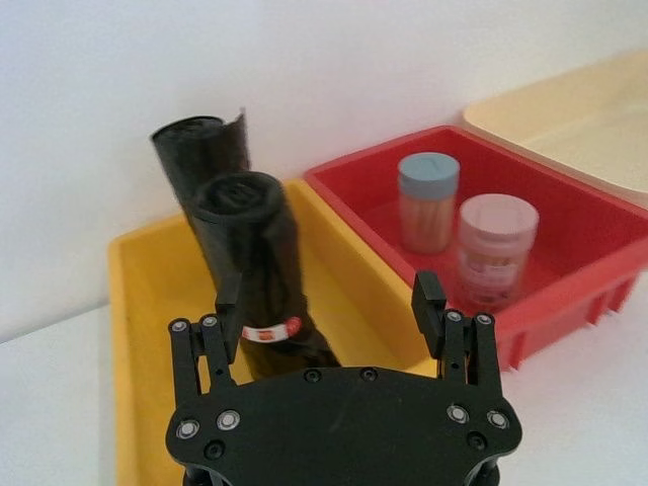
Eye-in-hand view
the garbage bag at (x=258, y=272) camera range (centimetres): 18.1
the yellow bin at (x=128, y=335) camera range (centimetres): 25.7
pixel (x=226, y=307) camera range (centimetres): 15.3
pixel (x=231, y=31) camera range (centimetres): 32.0
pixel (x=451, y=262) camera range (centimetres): 36.6
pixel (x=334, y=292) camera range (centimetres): 35.6
